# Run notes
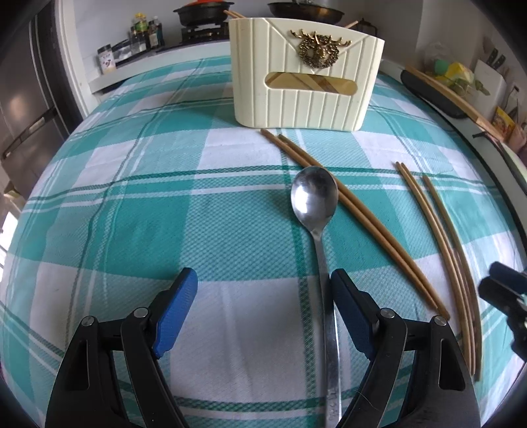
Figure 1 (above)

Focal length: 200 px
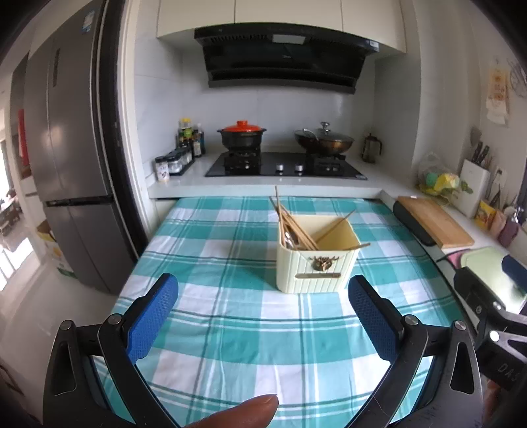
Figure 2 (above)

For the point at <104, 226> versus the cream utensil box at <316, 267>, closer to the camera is the cream utensil box at <316, 267>.
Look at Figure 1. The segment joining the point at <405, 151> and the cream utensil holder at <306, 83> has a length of 15.3 centimeters.
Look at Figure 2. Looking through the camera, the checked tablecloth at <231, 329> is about 34.5 centimeters away.
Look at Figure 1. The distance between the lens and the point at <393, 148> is 20.5 centimeters.
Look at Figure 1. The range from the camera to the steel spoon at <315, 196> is 13.7 centimeters.
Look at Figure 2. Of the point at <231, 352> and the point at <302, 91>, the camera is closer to the point at <231, 352>.
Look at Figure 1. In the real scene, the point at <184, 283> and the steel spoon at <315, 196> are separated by 10.0 centimeters, point to point.
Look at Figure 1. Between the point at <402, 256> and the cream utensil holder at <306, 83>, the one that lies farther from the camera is the cream utensil holder at <306, 83>.
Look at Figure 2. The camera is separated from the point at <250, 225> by 64.9 centimeters.
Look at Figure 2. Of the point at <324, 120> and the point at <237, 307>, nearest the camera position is the point at <237, 307>.
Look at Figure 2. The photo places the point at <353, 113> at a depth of 113.0 centimeters.
